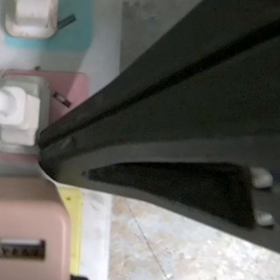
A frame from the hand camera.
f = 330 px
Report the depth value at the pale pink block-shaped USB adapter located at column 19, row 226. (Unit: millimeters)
79 millimeters

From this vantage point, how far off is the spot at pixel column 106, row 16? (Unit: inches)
5.0 inches

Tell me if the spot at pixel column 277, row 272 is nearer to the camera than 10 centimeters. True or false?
false

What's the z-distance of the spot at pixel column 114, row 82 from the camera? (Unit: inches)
3.7 inches

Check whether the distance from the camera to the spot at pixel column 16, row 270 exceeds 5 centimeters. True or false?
true

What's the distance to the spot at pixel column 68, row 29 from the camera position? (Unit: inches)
4.8 inches

